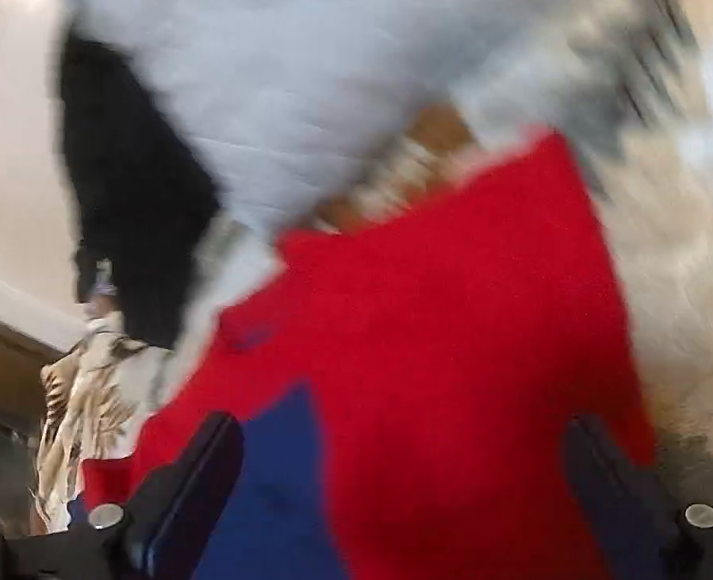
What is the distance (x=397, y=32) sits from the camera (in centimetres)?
23.0

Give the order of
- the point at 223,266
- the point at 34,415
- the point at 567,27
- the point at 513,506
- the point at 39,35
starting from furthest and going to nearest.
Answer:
the point at 34,415 → the point at 39,35 → the point at 223,266 → the point at 567,27 → the point at 513,506

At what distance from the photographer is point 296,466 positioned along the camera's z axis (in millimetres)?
231

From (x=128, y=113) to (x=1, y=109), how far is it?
1.860 ft

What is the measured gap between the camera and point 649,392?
0.13m

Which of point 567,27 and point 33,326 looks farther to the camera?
point 33,326

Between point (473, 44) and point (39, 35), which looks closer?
point (473, 44)

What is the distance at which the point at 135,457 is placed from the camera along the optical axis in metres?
0.38

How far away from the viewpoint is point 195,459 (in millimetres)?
93

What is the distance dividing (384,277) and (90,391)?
544 mm

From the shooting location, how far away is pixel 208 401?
0.33m

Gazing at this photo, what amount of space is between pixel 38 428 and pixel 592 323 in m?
1.42

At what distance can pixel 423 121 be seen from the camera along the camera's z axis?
0.850 ft

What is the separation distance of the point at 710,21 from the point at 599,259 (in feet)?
0.41

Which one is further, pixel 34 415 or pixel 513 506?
pixel 34 415

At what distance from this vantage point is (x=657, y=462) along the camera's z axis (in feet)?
0.40

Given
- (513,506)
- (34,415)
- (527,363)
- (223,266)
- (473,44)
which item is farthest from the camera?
(34,415)

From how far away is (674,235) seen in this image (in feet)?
0.46

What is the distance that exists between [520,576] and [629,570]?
0.242ft

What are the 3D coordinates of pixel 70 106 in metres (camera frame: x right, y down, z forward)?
(-0.410, -0.254, 0.570)

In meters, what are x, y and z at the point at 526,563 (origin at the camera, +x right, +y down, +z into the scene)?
(0.052, 0.087, 0.130)

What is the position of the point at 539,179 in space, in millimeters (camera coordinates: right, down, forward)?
(77, -47, 193)

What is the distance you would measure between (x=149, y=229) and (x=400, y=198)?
32.0cm
